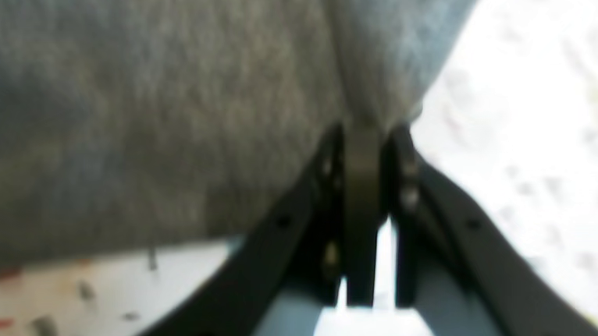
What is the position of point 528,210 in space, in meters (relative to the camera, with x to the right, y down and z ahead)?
(0.098, 0.018, 0.170)

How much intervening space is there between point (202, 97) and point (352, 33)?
0.174ft

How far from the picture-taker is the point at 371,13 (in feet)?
0.462

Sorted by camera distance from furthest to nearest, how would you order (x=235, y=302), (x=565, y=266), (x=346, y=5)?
(x=565, y=266), (x=346, y=5), (x=235, y=302)

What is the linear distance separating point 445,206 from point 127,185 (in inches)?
4.30

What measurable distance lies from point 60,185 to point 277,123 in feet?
0.231

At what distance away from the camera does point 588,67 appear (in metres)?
0.160

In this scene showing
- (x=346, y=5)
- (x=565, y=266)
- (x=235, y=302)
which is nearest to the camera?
(x=235, y=302)

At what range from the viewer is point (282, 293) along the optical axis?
7.0cm

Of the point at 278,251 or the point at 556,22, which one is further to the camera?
the point at 556,22

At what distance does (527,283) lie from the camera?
0.062m

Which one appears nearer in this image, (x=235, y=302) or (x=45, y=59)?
(x=235, y=302)

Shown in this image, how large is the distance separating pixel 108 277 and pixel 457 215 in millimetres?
133

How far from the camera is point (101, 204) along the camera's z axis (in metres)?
0.152

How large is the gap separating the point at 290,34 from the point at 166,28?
38 millimetres

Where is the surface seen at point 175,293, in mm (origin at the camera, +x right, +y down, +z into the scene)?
(-44, 46, 165)

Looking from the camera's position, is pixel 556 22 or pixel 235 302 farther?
pixel 556 22

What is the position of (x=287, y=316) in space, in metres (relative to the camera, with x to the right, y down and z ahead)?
(-0.002, 0.026, 0.074)

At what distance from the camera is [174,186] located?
0.153m

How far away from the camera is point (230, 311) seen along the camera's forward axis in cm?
6.5

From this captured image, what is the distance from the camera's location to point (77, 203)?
0.152 meters

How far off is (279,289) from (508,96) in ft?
0.446

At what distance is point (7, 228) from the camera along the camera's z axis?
15.3 cm
